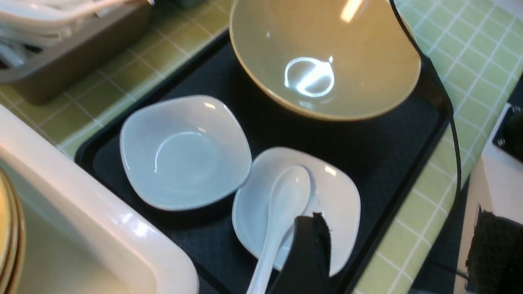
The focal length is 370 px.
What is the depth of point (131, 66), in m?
0.464
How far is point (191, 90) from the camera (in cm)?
45.4
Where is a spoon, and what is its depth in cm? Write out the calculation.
Position in the image: (291, 187)
Opposite edges: (271, 272), (297, 165)
Span in pixels = √((297 − 271)² + (272 − 165)²) = 110 px
Physical span ≈ 11.6 cm
Depth = focal length × physical span ÷ span in pixels = 370 × 11.6 ÷ 110 = 39.0 cm
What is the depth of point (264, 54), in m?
0.461
